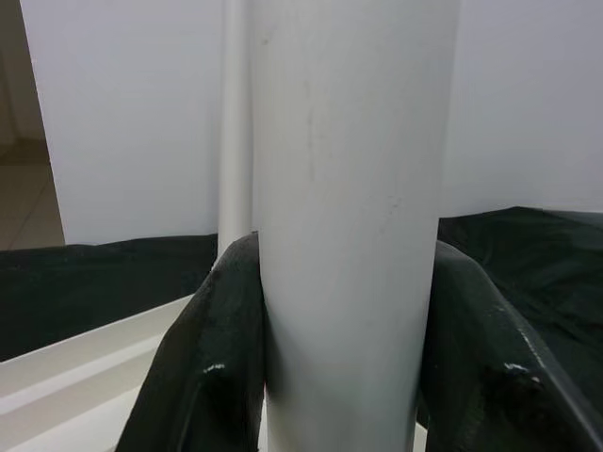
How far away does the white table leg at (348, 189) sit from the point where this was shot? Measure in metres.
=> 0.058 metres
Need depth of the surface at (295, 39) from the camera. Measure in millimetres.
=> 57 millimetres
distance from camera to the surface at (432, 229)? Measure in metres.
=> 0.065 metres
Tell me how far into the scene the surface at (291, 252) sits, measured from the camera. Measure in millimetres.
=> 64 millimetres
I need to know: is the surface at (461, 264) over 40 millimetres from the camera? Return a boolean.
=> true
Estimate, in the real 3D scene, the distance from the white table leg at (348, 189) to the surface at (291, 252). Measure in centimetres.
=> 1.4 centimetres
